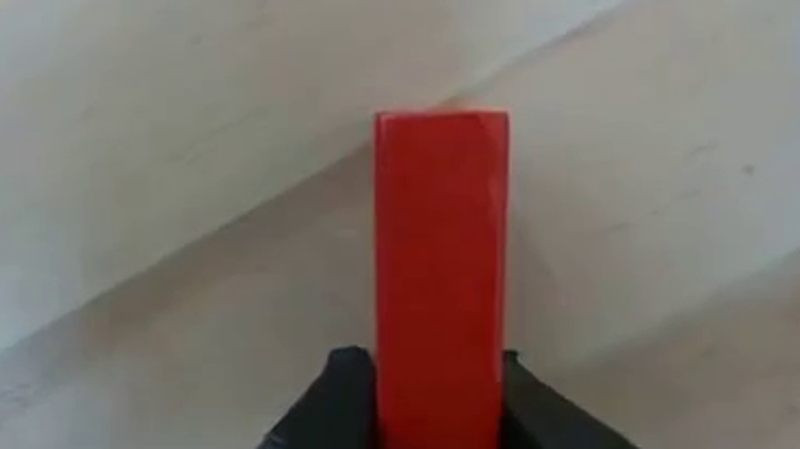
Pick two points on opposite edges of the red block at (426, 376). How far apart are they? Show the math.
Real size ≈ 1.4 cm
Edges: (378, 376), (501, 376)
Size in the image = 501 - 378 = 123 px
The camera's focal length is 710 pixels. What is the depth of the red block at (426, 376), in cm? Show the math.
Distance from the camera = focal length × real size / size in the image = 710 × 1.4 / 123 = 8.1 cm
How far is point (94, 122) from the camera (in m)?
0.103
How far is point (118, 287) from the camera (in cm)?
10.9
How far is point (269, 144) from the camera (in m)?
0.104
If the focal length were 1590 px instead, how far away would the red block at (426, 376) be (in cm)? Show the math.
Distance from the camera = focal length × real size / size in the image = 1590 × 1.4 / 123 = 18.1 cm
